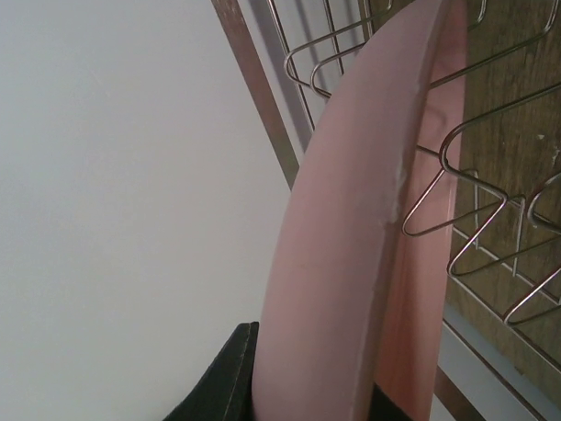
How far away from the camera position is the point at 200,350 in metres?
0.40

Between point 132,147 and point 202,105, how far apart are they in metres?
0.06

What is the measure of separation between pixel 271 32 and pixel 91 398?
381 millimetres

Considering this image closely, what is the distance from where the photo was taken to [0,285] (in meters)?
0.26

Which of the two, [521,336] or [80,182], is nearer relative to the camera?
[80,182]

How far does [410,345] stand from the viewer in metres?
0.18

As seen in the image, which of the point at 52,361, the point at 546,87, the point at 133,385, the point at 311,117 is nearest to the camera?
the point at 546,87

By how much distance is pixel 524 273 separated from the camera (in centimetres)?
25.7

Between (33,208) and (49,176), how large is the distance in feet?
0.08

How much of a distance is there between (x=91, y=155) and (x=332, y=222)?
8.89 inches

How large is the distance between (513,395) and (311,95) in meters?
0.39

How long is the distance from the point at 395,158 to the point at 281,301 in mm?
33

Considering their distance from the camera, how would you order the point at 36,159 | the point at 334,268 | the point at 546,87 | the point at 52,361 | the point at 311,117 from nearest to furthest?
1. the point at 334,268
2. the point at 546,87
3. the point at 36,159
4. the point at 311,117
5. the point at 52,361

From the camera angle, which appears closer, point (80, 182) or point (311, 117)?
point (80, 182)

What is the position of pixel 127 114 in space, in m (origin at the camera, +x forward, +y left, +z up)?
(0.237, 0.101, 0.063)

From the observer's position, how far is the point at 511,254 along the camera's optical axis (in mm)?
258

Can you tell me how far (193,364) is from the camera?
1.343 feet

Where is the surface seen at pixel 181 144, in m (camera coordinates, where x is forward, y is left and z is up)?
(0.265, 0.073, 0.048)

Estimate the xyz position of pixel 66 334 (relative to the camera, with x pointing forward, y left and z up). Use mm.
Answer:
(305, 183, -105)

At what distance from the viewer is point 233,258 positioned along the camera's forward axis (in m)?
0.35

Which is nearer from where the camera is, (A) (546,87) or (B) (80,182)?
(A) (546,87)

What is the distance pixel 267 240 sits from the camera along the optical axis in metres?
0.36

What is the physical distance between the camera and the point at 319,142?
0.250 feet
